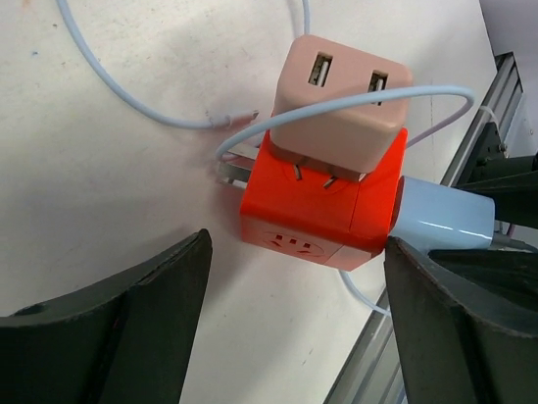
pink USB charger pixel: <328, 136>
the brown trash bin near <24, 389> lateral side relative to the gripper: Not in view
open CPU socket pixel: Not in the image
can see the orange cube socket: Yes
